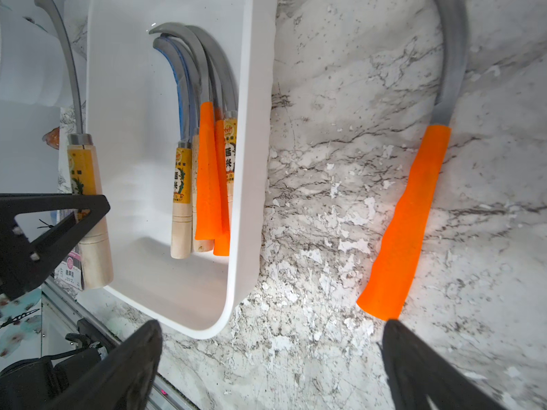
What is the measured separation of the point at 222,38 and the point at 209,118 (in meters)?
0.090

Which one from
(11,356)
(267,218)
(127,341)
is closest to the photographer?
(127,341)

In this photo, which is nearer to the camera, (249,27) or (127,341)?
(127,341)

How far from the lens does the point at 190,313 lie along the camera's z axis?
232 millimetres

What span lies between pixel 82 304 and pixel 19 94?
36.8 centimetres

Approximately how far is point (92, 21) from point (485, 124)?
1.286 feet

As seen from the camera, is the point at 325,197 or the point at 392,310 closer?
the point at 392,310

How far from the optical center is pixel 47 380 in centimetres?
33.4

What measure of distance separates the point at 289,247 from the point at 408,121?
0.485 ft

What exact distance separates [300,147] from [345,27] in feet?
0.341

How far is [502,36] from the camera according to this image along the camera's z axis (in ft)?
0.524

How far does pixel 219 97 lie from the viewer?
0.838 feet

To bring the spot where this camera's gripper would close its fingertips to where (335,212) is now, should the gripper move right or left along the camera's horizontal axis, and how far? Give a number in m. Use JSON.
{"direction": "right", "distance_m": 0.060}

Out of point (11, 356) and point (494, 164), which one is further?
point (11, 356)

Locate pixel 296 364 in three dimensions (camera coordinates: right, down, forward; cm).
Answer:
(2.4, 15.4, 24.0)

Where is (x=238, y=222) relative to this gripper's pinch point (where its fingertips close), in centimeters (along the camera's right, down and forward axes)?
(-2.5, -3.7, 8.2)

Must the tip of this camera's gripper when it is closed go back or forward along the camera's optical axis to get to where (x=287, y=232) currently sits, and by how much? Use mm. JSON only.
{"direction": "forward", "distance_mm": 144}

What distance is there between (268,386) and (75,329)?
1.509 feet

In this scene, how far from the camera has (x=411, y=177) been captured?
18.0 centimetres

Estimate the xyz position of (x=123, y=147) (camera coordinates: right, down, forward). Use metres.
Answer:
(-0.196, -0.071, 0.293)

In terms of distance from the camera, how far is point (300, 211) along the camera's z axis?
23.2 cm

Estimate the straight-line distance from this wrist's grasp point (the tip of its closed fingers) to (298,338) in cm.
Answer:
16.5

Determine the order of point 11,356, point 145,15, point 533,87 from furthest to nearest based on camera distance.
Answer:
point 11,356, point 145,15, point 533,87

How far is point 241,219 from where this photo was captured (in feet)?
0.590

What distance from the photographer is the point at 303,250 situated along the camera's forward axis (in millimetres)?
232

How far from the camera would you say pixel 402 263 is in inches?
7.10

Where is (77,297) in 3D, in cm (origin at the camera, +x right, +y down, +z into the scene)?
(-40.9, 17.9, 46.5)
